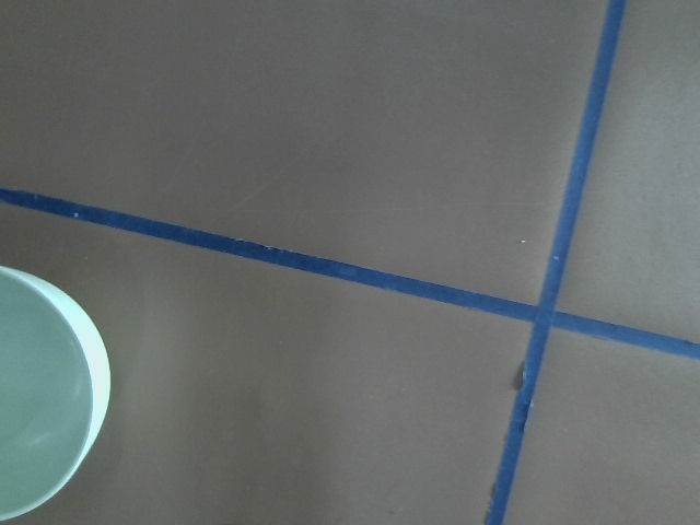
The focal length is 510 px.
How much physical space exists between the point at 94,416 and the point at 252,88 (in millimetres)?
203

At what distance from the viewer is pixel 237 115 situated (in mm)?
301

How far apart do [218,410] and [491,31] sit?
0.279 meters

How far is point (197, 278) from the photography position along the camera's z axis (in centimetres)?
30.6

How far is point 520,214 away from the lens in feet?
0.981

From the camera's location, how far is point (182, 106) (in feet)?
0.989

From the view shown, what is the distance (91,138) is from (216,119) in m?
0.076

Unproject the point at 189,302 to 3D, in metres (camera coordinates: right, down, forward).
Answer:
(-0.098, 0.025, 0.307)

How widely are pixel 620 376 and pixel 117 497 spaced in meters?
0.316

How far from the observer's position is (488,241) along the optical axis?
300 millimetres

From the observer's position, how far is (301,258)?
0.304 m

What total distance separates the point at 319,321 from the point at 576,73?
210 millimetres

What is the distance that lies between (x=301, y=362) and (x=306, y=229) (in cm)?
8.1

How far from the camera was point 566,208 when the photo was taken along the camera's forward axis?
0.298 m

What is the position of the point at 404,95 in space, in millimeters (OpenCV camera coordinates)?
(31, -97, 298)

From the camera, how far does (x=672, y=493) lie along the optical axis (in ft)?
1.000

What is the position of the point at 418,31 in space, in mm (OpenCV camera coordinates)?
(39, -135, 296)

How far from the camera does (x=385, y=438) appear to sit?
1.008 ft
